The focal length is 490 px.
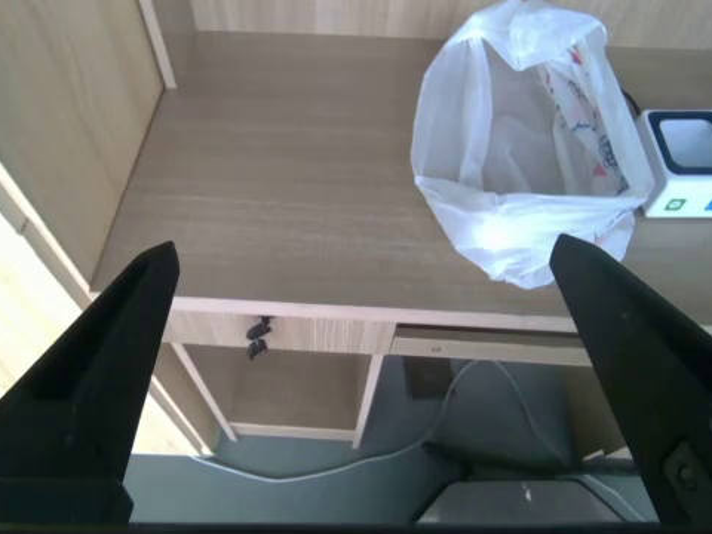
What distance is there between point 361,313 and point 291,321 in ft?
0.280

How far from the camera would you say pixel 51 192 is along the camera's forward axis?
395 mm

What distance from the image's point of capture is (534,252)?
1.539 ft

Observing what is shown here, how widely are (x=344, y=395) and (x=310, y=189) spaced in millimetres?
590

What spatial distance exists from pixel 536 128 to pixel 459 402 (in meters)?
0.714

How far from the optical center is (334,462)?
41.82 inches

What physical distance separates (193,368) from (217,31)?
0.505m

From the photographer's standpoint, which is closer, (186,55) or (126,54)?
(126,54)

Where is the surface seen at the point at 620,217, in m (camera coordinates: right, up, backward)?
(0.234, 0.044, -0.459)

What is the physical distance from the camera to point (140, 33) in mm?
563

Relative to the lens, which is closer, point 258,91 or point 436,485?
point 258,91

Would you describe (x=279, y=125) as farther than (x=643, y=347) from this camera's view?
Yes

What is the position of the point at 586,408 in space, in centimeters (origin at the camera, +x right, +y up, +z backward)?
(48.6, -30.1, -108.2)

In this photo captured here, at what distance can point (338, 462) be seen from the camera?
1.063 metres

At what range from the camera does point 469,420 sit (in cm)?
112.9

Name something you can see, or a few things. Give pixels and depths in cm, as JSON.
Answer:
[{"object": "dark handle", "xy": [258, 344], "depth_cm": 53.8}]

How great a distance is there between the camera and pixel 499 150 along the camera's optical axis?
0.594m

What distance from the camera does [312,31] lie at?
0.733 metres
